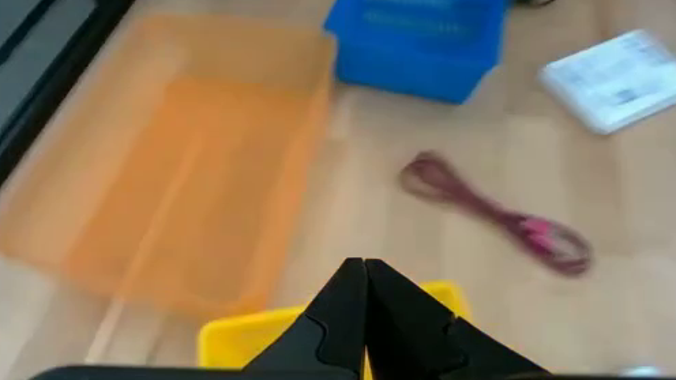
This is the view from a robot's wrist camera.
**The orange bin @ column 150, row 213 wider than 10 centimetres?**
yes

**The orange bin @ column 150, row 213 doesn't move. Which direction in the frame, up or down, does the yellow basket @ column 235, row 338 have to travel to reach it?**
up

**To sit in the horizontal centre of the image, should the yellow basket @ column 235, row 338 move right or left?**
right

